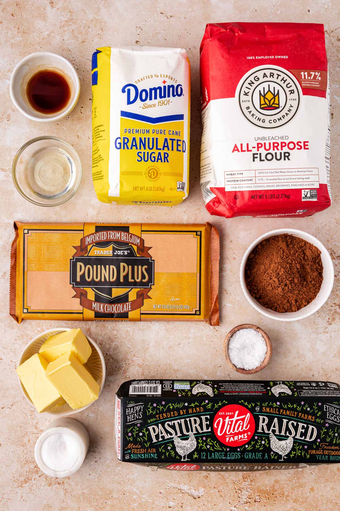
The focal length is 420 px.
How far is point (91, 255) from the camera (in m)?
0.499
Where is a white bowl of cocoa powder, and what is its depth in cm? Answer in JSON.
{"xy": [286, 274], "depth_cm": 46.6}
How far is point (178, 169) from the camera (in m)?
0.452
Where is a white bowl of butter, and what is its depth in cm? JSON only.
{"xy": [90, 365], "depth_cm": 49.7}
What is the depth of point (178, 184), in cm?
45.2
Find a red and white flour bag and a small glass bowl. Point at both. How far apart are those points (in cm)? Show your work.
Red and white flour bag: pixel (264, 119), depth ≈ 44.1 cm
Small glass bowl: pixel (47, 171), depth ≈ 50.1 cm
Offset across the image ≈ 25.1 cm
Depth offset = 50.1 - 44.1 = 6.0 cm
Straight-line distance = sqrt(offset across the image^2 + depth offset^2) = sqrt(25.1^2 + 6.0^2) = 25.8 cm
